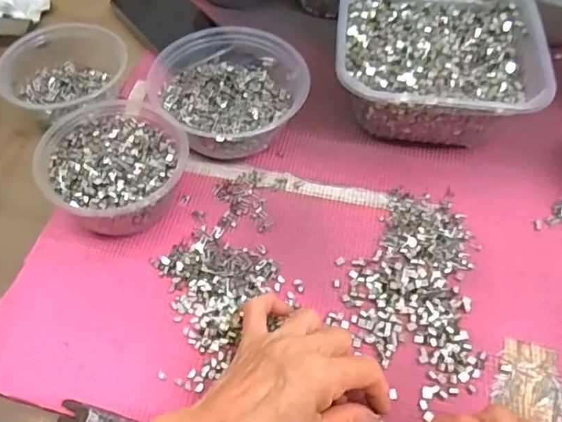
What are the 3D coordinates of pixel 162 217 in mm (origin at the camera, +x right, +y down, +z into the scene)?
(-100, 5, 452)

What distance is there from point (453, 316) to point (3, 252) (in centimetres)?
35.4

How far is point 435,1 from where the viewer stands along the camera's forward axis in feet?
1.767

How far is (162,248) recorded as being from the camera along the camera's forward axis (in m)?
0.433

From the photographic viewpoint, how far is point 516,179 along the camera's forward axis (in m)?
0.487

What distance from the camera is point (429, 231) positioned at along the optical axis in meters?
0.447

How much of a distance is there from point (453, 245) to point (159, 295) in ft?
0.770

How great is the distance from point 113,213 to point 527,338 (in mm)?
315

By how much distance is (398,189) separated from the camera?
1.564 feet

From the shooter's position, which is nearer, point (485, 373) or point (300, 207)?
point (485, 373)

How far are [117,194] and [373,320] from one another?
8.33 inches

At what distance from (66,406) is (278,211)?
8.63 inches

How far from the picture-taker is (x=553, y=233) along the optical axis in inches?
18.05

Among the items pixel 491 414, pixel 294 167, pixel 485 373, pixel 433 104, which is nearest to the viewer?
pixel 491 414

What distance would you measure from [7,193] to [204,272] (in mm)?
205

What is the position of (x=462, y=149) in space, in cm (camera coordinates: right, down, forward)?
(16.3, -5.5, 50.3)

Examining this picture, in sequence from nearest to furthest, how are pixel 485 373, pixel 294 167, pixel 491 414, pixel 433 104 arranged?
pixel 491 414
pixel 485 373
pixel 433 104
pixel 294 167

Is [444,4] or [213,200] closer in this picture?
[213,200]

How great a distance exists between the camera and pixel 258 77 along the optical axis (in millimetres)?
517

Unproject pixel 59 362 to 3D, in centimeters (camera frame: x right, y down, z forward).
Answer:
(-15.7, 10.7, 37.6)

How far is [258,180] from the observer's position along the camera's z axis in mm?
476

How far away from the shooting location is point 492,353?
1.300 ft

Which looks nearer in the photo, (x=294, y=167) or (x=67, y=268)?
(x=67, y=268)
